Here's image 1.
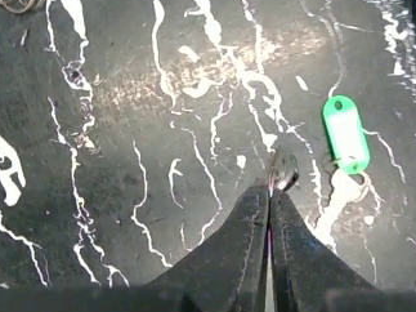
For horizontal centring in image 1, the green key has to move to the left.
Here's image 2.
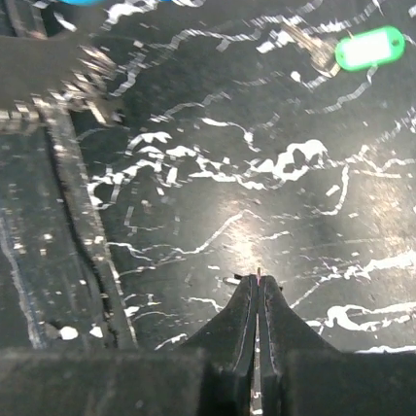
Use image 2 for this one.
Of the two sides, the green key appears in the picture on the right.
